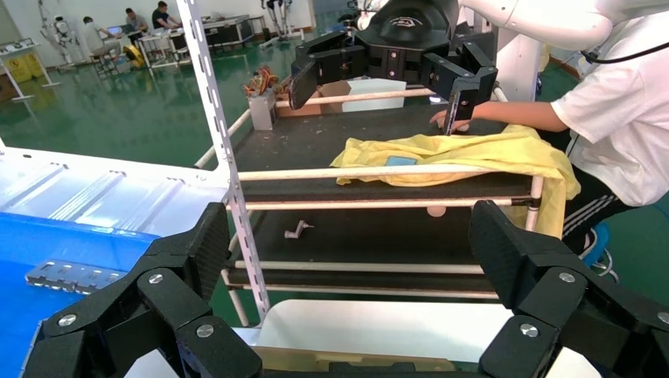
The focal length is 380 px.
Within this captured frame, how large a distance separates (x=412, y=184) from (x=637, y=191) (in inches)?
28.11

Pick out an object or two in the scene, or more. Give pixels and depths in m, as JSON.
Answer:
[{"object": "person", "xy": [628, 112], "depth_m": 1.027}]

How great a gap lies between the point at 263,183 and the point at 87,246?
81.1cm

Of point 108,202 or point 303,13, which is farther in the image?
point 303,13

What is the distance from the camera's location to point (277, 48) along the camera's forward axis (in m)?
7.017

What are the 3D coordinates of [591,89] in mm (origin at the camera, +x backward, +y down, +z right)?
(-1024, -266, 684)

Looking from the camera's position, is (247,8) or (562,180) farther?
(247,8)

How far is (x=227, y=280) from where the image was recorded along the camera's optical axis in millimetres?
1445

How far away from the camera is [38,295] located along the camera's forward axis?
43.4 centimetres

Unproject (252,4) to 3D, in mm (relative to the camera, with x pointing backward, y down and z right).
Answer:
(-6199, -3016, -1348)

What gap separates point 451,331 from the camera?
0.742 meters

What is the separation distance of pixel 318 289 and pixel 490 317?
2.452 ft

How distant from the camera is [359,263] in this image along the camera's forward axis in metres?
1.457

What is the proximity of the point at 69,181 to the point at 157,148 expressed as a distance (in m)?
3.519

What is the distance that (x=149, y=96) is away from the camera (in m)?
5.107

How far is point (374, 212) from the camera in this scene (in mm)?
1733

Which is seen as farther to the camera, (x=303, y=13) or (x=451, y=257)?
(x=303, y=13)

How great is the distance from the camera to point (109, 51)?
244.15 inches
